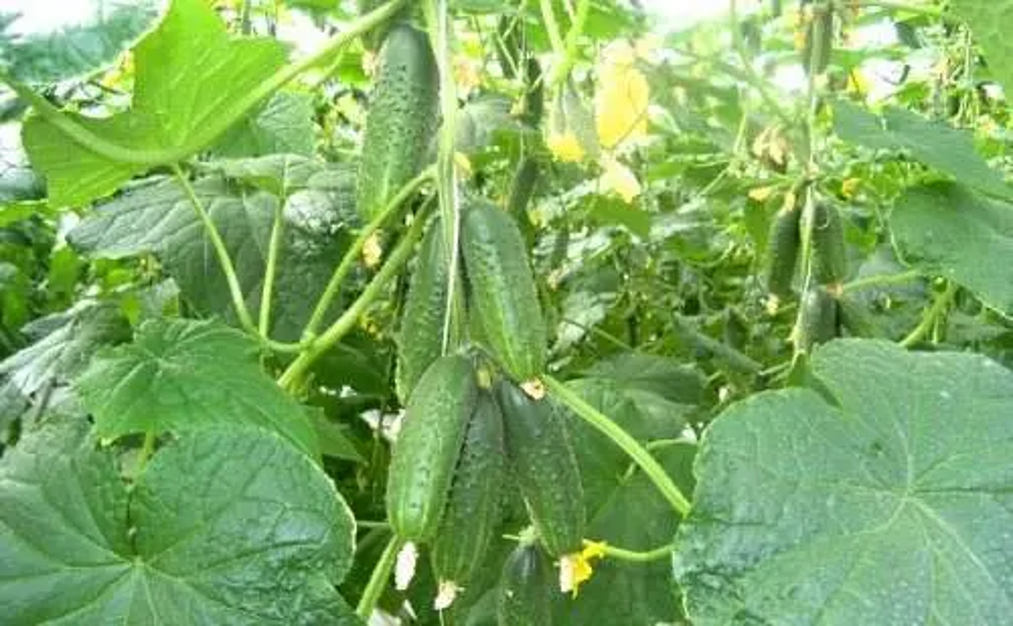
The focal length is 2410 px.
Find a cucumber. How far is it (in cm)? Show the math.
Location: (473, 499)
Edge pixels: (450, 598), (491, 394)
Span in pixels = √((491 - 450)² + (598 - 394)²) = 208 px
True span ≈ 9.9 cm
Depth = focal length × true span / span in pixels = 2410 × 9.9 / 208 = 114.7 cm
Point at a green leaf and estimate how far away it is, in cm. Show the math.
Location: (242, 242)
Edge pixels: (73, 229), (345, 248)
Span in pixels = √((345 - 73)² + (248 - 229)²) = 273 px
True span ≈ 17.2 cm
Depth = focal length × true span / span in pixels = 2410 × 17.2 / 273 = 151.8 cm
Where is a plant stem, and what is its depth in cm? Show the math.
Location: (355, 306)
Edge pixels: (284, 387), (426, 211)
Span in pixels = √((426 - 284)² + (387 - 211)²) = 226 px
True span ≈ 12.0 cm
Depth = focal length × true span / span in pixels = 2410 × 12.0 / 226 = 128.0 cm
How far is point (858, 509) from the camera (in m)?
1.15
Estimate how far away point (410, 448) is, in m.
1.14
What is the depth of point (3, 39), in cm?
102.0
